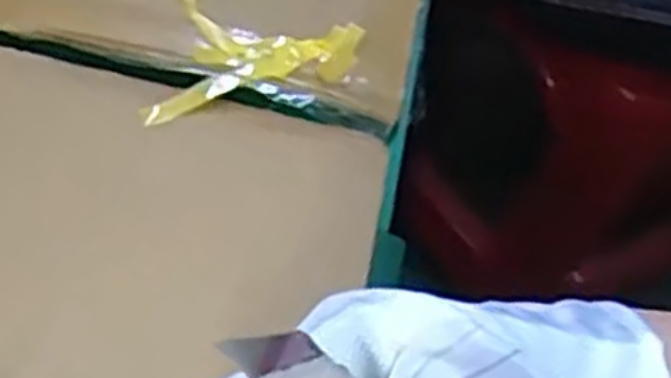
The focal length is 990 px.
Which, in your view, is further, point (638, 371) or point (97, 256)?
point (97, 256)

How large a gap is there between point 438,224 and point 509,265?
8.6 cm

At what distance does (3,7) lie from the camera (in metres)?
0.40

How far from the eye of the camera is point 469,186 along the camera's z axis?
107.3 cm

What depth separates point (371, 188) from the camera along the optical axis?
39.0 centimetres

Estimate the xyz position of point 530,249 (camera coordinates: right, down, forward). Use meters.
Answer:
(0.204, 0.064, 1.072)

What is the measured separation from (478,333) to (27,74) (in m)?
0.21

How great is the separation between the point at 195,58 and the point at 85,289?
0.338 ft

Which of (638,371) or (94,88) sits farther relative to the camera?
(94,88)

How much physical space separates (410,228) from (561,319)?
73.7 cm

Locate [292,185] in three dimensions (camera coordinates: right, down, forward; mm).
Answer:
(-17, -1, 388)

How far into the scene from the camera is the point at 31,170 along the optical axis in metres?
0.37

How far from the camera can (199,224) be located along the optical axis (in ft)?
1.25

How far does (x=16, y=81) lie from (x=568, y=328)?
0.747ft

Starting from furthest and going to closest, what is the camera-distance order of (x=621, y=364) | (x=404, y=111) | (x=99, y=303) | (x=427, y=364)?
(x=404, y=111), (x=99, y=303), (x=621, y=364), (x=427, y=364)

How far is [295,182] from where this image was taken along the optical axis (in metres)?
0.39

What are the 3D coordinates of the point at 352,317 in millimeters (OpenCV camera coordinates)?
(5, 35, 271)

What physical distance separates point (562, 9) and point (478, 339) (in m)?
0.57

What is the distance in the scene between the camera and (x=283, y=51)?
405 millimetres

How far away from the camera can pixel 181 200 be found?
38.4 cm

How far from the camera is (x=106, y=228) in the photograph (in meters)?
0.38

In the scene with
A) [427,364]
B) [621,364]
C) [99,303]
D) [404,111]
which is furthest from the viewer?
[404,111]

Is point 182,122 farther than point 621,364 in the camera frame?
Yes
